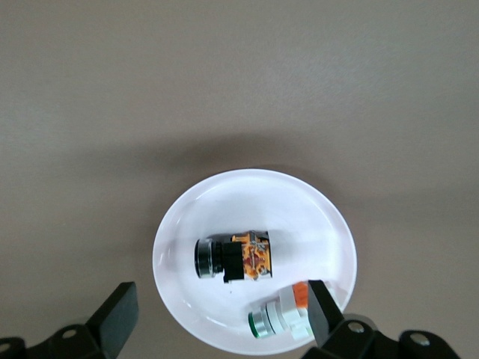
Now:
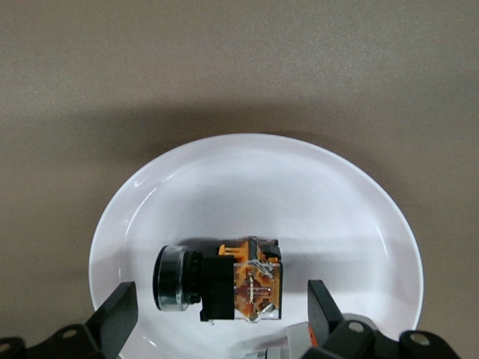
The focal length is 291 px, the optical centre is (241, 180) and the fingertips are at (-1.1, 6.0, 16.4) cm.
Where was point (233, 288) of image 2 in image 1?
[242, 259]
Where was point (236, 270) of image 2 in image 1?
[243, 248]
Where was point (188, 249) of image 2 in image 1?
[213, 240]
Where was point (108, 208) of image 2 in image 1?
[164, 217]
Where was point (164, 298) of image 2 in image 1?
[202, 269]
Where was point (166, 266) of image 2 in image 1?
[201, 250]
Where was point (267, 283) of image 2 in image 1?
[262, 255]
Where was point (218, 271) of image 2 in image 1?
[233, 250]
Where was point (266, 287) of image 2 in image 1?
[261, 258]
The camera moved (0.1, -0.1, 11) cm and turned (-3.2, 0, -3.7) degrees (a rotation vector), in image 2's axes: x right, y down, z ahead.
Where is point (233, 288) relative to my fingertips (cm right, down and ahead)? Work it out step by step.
Match in image 1: (242, 259)
Lens distortion: small
Without the rotation = (242, 259) rotated by (3.2, 0, 3.7) degrees = (237, 242)
Parallax in y = 242 − 288 = -46 px
Pixels from centre = 242 − 180 = 62 px
Depth = (focal length × move down − pixels from centre × move ahead) / parallax = (291 × (-0.1) − 62 × 11) / (-46) = (-29.1 − 682) / (-46) = -711.1 / (-46) = 15.5 cm
Right of the camera = (x − centre x) × depth / focal length = (233 − 241) × 15.5 / 291 = -0.4 cm
Down from the camera = (y − centre y) × depth / focal length = (288 − 180) × 15.5 / 291 = 5.8 cm
From the fingertips = (right, down, depth) − fingertips = (-0.4, 5.8, 15.5) − (-1.1, 6.0, 16.4) = (0.7, -0.2, -0.9) cm
Between the fingers? yes
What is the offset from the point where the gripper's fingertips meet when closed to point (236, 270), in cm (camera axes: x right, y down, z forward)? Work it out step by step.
Match in image 1: (243, 248)
Lens distortion: small
Without the rotation = (243, 248) rotated by (3.2, 0, 3.7) degrees = (239, 231)
Parallax in y = 231 − 270 = -39 px
Pixels from centre = 231 − 180 = 51 px
Depth = (focal length × move down − pixels from centre × move ahead) / parallax = (291 × (-0.1) − 51 × 11) / (-39) = (-29.1 − 561) / (-39) = -590.1 / (-39) = 15.1 cm
Right of the camera = (x − centre x) × depth / focal length = (236 − 241) × 15.1 / 291 = -0.3 cm
Down from the camera = (y − centre y) × depth / focal length = (270 − 180) × 15.1 / 291 = 4.7 cm
From the fingertips = (right, down, depth) − fingertips = (-0.3, 4.7, 15.1) − (-1.1, 6.0, 16.4) = (0.8, -1.3, -1.3) cm
Between the fingers? maybe
